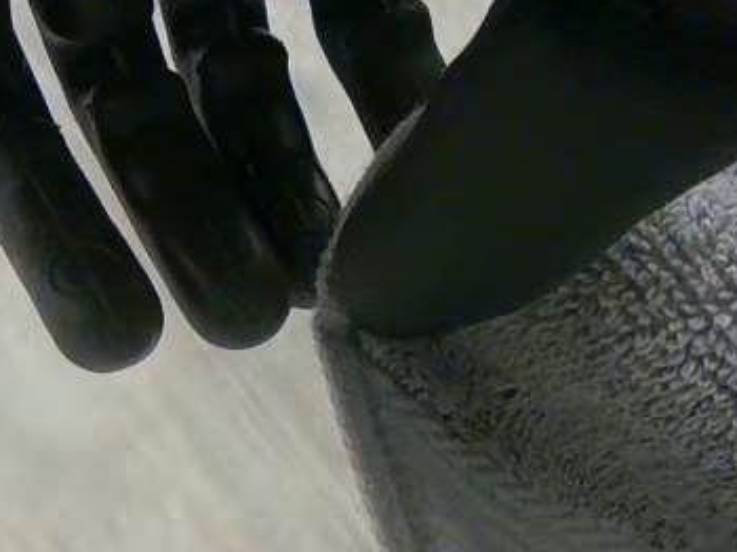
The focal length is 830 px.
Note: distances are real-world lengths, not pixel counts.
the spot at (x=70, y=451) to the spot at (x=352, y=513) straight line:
25.7 cm
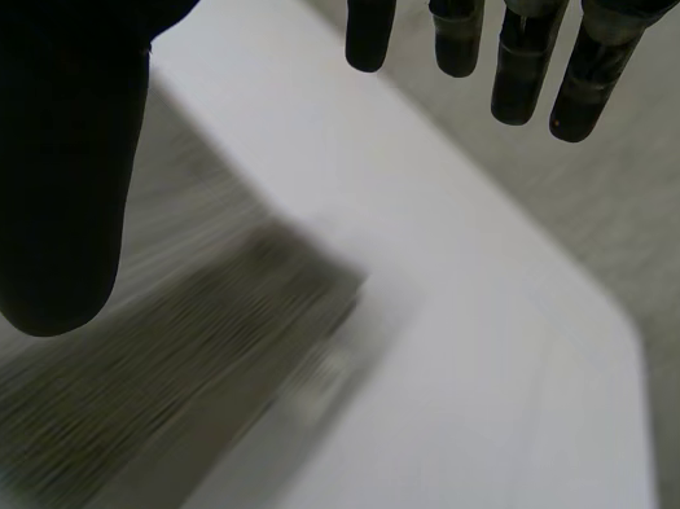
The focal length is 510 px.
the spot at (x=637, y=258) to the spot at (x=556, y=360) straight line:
23.3 cm
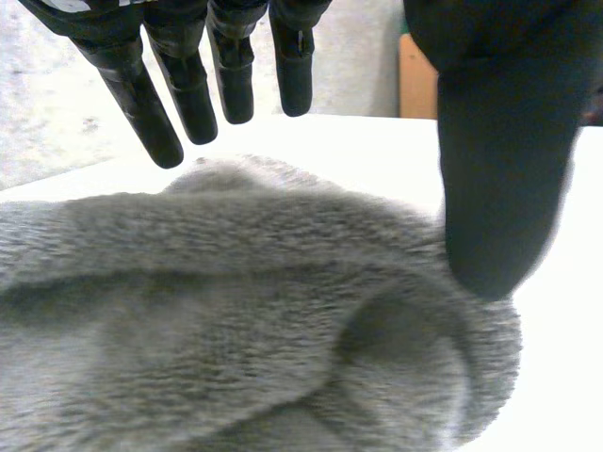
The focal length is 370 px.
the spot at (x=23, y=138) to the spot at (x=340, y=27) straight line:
81.9 cm
